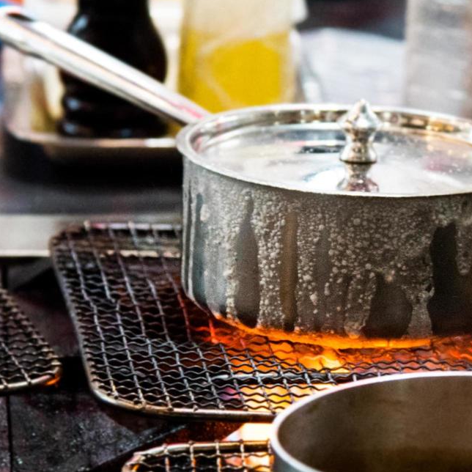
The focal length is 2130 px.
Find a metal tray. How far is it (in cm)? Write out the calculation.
Pixel: (58, 142)
Edge pixels: (6, 95), (177, 158)
Apparent size = √((177 - 6)² + (158 - 95)²) = 182 px
Physical size ≈ 12.3 cm
Depth = focal length × physical size / apparent size = 2130 × 12.3 / 182 = 144.0 cm
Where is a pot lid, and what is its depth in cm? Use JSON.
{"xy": [360, 149], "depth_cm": 106.4}
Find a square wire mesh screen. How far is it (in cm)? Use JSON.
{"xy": [277, 375], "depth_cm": 103.8}
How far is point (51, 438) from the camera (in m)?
1.044
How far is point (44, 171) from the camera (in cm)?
146.0
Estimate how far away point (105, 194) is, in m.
1.405
